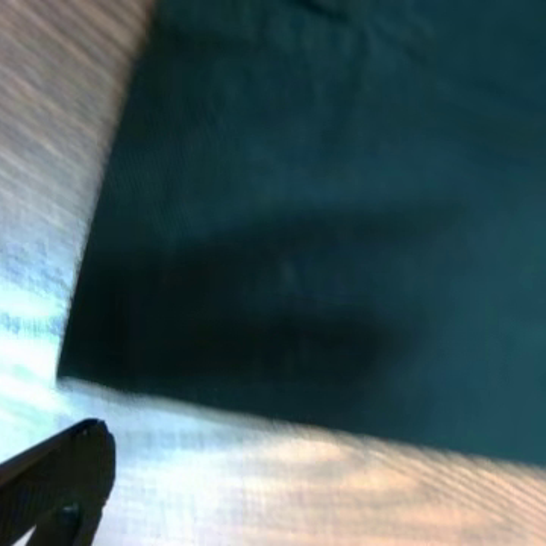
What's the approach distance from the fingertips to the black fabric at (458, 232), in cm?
Roughly 6.6 cm.
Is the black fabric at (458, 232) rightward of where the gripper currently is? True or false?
True.
